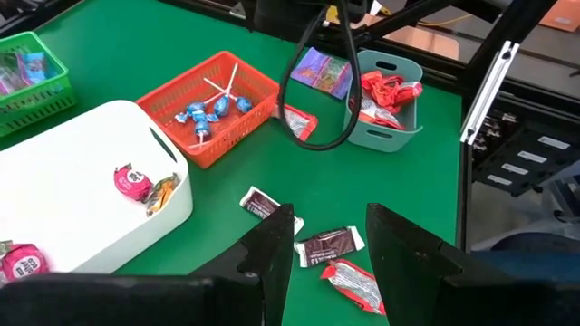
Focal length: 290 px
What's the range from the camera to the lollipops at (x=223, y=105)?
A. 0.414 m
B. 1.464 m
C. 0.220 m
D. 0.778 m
A. 0.414 m
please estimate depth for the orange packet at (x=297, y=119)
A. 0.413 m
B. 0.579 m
A. 0.413 m
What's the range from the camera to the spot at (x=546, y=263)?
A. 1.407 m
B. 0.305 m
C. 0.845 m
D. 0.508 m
D. 0.508 m
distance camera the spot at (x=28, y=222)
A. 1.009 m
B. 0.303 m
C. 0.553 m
B. 0.303 m
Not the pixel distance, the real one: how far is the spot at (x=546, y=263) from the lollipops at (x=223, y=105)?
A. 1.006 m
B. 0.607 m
B. 0.607 m
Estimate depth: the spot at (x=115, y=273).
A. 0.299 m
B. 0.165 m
A. 0.299 m
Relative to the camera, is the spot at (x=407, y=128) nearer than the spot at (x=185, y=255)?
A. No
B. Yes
A. No
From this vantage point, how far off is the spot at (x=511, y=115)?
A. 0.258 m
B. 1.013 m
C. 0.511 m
C. 0.511 m
